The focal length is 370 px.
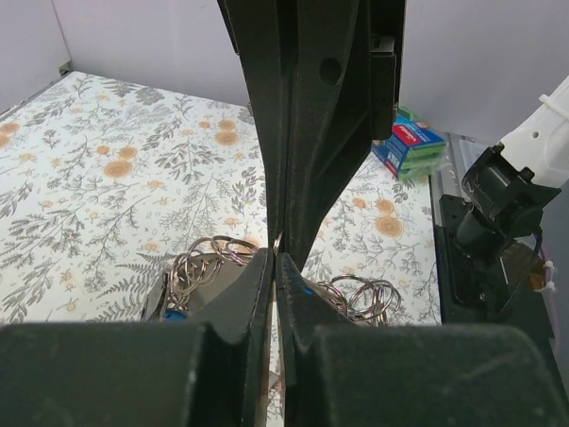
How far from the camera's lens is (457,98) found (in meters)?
0.668

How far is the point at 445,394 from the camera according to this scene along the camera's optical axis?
0.029 m

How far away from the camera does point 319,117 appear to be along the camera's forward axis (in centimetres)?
13.6

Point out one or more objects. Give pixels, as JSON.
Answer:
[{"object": "keyring", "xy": [277, 243]}]

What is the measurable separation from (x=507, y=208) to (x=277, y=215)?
0.358 meters

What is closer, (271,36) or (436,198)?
(271,36)

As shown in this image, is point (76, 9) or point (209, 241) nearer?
point (209, 241)

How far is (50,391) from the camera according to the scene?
0.029m

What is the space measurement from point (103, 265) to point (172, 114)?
33.5 cm

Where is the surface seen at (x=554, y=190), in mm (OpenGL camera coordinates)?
(287, 25, -394)

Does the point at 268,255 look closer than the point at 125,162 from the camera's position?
Yes

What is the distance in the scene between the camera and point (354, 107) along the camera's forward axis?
162 mm

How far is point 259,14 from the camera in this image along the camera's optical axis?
12.7cm

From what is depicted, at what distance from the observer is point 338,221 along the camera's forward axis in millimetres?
521

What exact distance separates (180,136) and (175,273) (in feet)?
0.924

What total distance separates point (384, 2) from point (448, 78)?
1.889 ft

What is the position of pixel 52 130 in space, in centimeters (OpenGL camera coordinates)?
(-37.9, 13.5, -59.2)

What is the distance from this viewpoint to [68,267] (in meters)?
0.417
